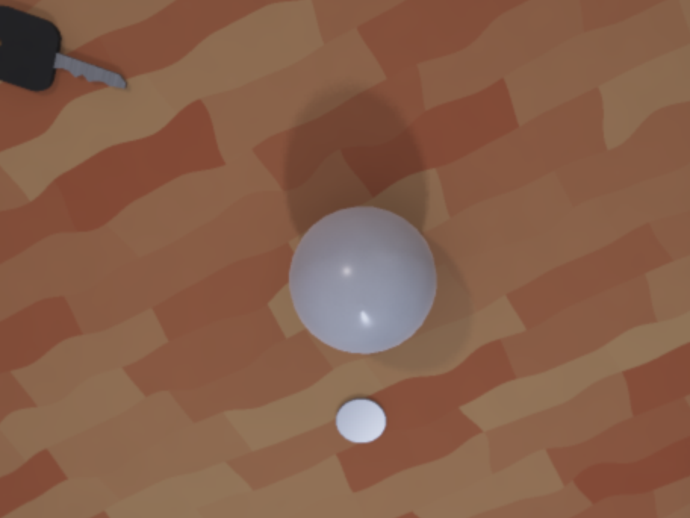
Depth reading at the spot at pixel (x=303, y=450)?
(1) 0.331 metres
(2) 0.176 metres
1
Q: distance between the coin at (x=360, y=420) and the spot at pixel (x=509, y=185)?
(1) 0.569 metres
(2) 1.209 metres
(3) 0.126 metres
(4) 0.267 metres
3
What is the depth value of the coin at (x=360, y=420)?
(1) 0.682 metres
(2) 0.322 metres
2
